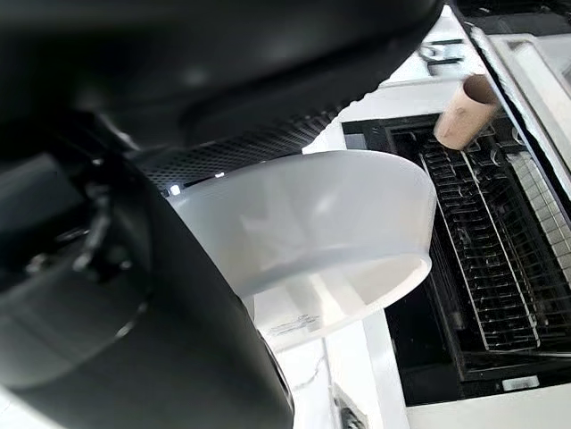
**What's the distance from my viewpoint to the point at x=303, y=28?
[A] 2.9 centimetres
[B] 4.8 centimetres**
B

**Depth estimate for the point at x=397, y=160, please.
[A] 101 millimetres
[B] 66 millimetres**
A

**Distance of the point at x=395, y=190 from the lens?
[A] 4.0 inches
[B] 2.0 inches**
A

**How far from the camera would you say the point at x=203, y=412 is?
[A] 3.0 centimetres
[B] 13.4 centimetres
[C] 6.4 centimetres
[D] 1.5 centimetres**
C

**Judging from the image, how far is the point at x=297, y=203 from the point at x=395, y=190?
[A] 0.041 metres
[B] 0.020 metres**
A

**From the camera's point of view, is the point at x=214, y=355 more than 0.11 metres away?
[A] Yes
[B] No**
B

